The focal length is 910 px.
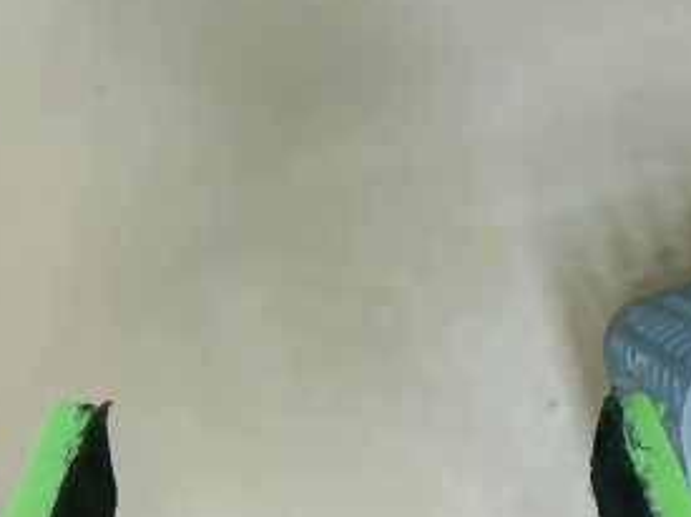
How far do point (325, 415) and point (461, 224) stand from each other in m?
0.09

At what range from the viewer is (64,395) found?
1.190ft

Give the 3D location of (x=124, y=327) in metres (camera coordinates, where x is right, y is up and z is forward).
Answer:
(-0.089, -0.029, 0.359)

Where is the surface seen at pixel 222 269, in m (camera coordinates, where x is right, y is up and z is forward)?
(-0.048, -0.005, 0.355)

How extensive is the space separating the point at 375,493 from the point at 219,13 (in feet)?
0.66

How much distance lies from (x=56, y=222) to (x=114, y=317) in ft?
0.15

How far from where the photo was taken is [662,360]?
27.2 cm

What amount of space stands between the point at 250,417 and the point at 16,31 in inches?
7.23

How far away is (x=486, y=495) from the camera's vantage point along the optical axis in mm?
362

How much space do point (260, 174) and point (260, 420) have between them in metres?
0.10

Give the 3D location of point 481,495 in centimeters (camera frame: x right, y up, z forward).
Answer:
(5.5, -9.8, 36.2)

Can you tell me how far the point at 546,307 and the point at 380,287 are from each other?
0.217 feet

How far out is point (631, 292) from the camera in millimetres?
352

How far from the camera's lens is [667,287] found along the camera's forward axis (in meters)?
0.35

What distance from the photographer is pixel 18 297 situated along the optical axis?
14.13 inches

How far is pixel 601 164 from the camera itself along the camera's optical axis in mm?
347

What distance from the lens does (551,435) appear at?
0.36 metres

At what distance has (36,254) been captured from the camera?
0.36 metres
